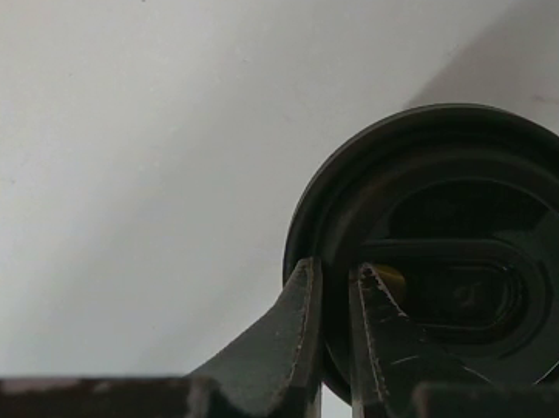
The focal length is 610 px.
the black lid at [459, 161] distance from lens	138 millimetres
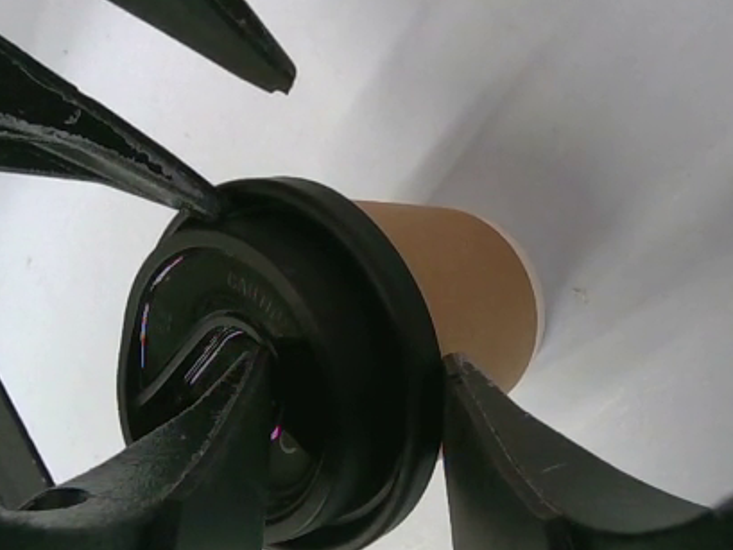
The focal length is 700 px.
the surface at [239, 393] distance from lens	114 millimetres
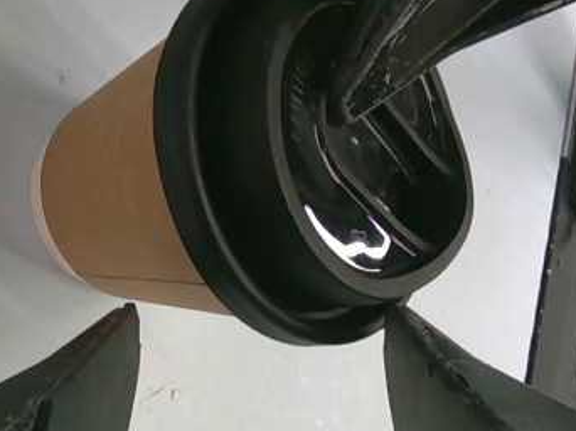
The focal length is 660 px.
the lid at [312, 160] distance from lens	137 millimetres
